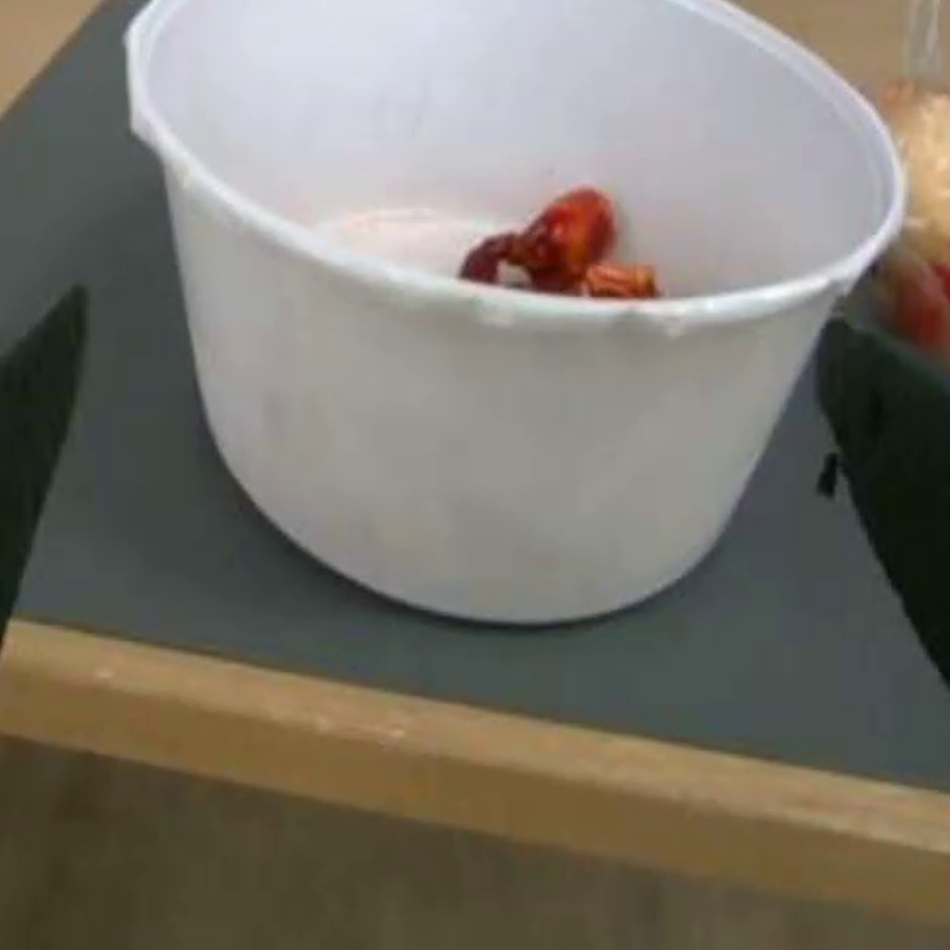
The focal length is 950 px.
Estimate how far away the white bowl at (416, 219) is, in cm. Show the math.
Physical span ≈ 20.0 cm
Opposite edges: (128, 52), (772, 426)
Apparent span = √((772 − 128)² + (426 − 52)²) = 745 px
Depth = focal length × physical span / apparent span = 950 × 20.0 / 745 = 25.5 cm
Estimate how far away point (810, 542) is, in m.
0.32
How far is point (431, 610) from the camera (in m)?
0.28
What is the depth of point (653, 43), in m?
0.37
